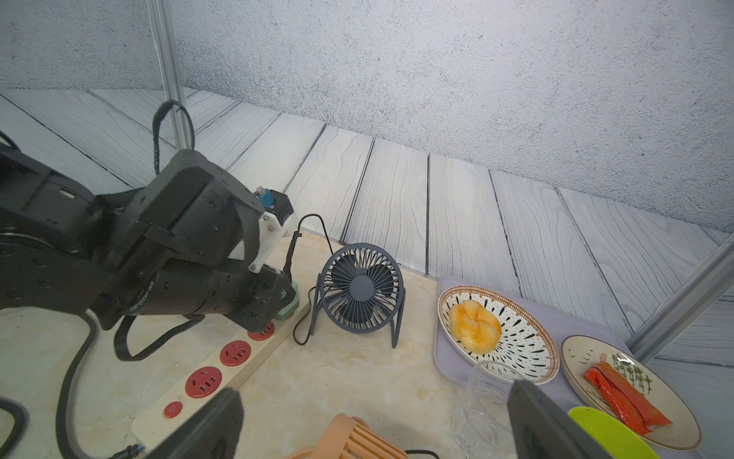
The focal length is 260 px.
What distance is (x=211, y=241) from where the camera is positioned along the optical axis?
0.194m

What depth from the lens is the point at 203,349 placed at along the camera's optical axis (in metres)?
0.359

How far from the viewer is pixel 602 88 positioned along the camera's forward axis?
53.1cm

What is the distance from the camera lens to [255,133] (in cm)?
69.6

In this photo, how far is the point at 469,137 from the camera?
665mm

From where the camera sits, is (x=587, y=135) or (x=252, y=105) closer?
(x=587, y=135)

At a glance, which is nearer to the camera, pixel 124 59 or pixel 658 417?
pixel 658 417

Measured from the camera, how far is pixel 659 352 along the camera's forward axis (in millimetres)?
475

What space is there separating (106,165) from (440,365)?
77.8cm

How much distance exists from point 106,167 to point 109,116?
13.8 centimetres

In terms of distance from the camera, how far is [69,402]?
28.1cm

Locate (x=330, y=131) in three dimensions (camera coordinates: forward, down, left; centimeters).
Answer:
(65.2, -26.9, 8.4)

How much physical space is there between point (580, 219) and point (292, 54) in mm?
808

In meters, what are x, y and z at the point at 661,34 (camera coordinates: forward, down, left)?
(0.471, -0.360, -0.545)

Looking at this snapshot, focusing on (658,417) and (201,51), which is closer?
(658,417)

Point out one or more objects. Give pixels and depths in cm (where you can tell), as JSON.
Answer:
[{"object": "power strip", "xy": [220, 367], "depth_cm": 32.7}, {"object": "pale purple tray", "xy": [444, 353], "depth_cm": 41.1}, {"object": "mint green plug", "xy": [291, 308]}, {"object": "bun plate", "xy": [523, 337], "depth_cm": 45.4}, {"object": "clear glass", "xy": [483, 401]}, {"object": "dark blue desk fan", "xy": [361, 293], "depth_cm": 38.3}]

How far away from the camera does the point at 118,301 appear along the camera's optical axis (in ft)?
0.576

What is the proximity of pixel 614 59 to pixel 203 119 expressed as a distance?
0.985 m
